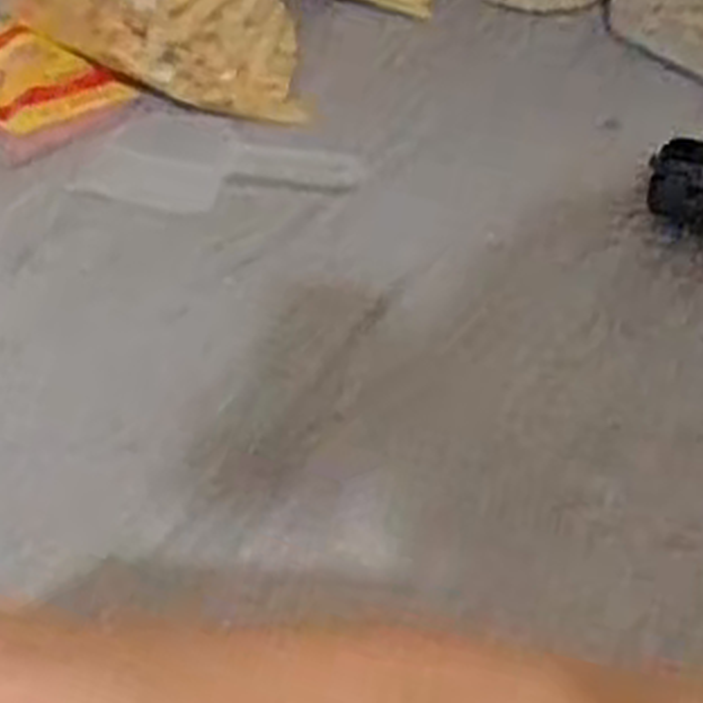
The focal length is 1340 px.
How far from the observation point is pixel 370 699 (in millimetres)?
280

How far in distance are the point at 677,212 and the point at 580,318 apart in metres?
0.076

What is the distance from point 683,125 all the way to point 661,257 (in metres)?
0.138

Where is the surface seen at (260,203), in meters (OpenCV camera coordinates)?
(-0.049, -0.080, 0.726)

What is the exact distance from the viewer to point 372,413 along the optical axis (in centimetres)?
66.7

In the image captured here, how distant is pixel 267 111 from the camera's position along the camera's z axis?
2.583 ft

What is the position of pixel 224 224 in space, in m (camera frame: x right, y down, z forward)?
(-0.069, -0.069, 0.727)

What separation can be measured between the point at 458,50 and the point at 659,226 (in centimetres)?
21.5

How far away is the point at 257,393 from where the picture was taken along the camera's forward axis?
2.150 ft

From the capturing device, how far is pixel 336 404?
664mm

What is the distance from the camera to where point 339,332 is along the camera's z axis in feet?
2.219

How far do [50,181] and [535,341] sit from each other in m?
0.270

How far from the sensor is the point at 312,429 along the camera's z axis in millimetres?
657

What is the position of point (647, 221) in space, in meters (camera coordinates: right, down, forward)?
(0.150, -0.067, 0.710)

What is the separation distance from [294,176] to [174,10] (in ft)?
0.383

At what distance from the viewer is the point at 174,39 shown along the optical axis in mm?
743

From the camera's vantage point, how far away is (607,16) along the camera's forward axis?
812mm
